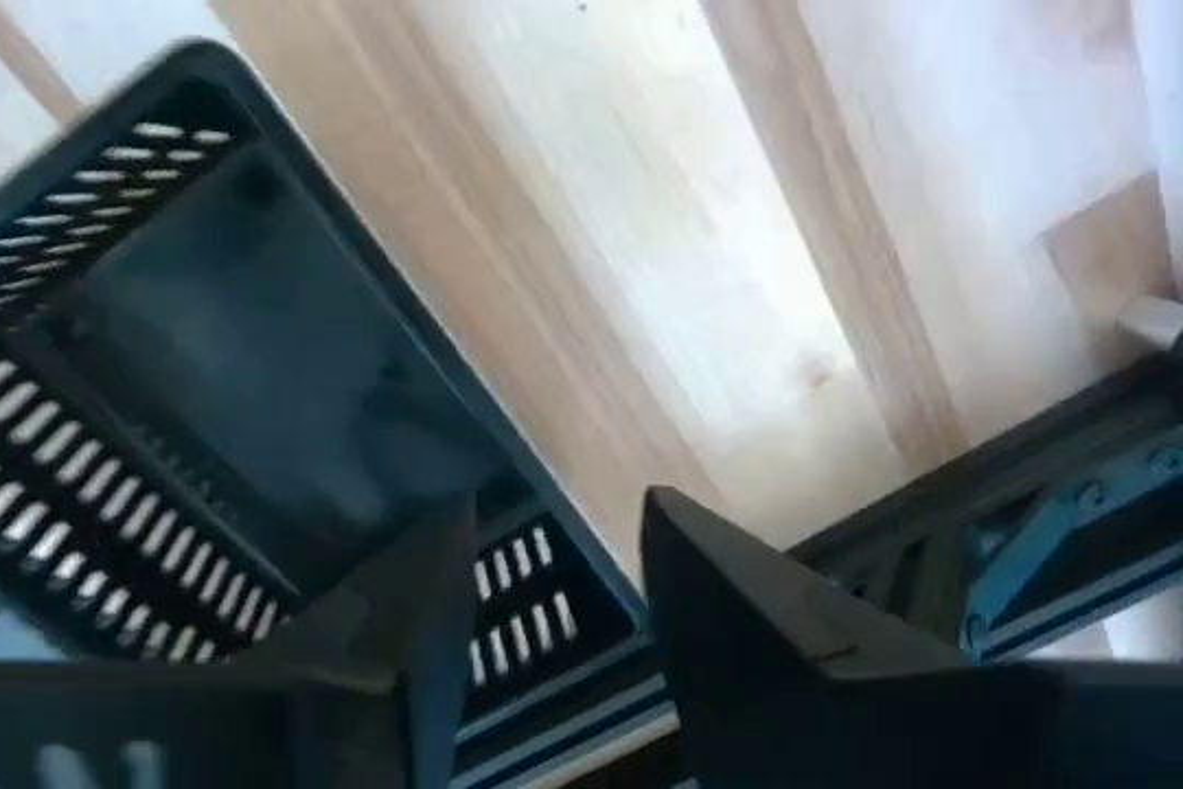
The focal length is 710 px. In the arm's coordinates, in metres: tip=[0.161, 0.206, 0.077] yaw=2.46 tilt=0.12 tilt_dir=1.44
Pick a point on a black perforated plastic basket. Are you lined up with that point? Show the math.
Black perforated plastic basket: pixel (143, 395)
Where the gripper would land: (511, 312)
Error right in the image ≈ -0.102 m
Error up in the image ≈ -0.021 m
Image right, in the arm's axes = (cos(yaw), sin(yaw)) = (cos(2.46), sin(2.46)) = (-0.777, 0.630)
Image up, in the arm's axes = (-sin(yaw), cos(yaw)) = (-0.630, -0.777)
Move = error right * image right + error up * image up = -0.102 * (-0.777, 0.630) + (-0.021) * (-0.630, -0.777) = (0.092, -0.048) m
Target = tip + move = (0.161, 0.206) + (0.092, -0.048) = (0.253, 0.158) m
Distance to move = sqrt(0.092^2 + (-0.048)^2) = 0.104 m
Lined up (within 0.02 m)? 0.104 >= 0.02, so no
